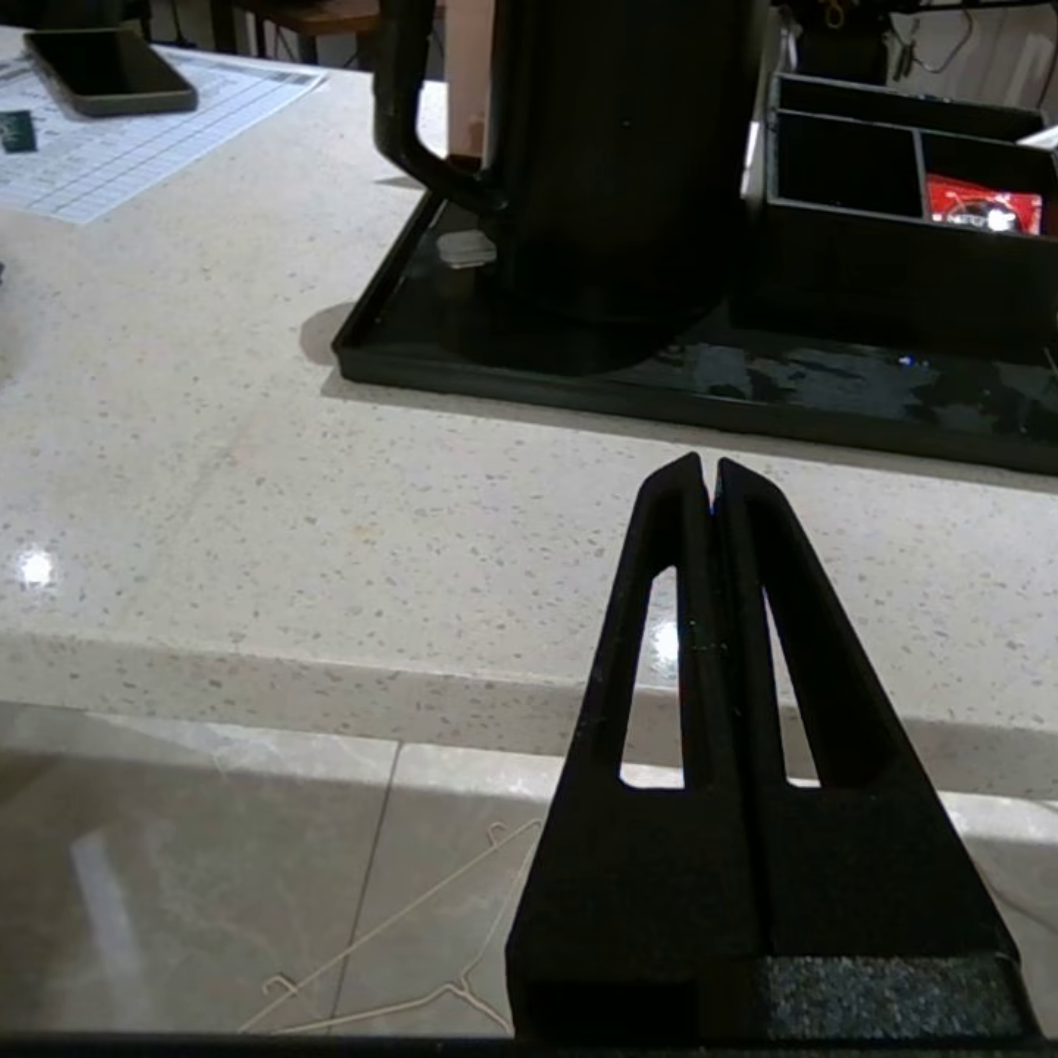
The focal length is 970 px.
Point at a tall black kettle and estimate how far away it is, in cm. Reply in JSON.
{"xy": [622, 75], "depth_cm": 40.7}
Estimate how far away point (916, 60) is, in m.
1.720
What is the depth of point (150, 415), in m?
0.385
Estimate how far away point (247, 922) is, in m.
1.148
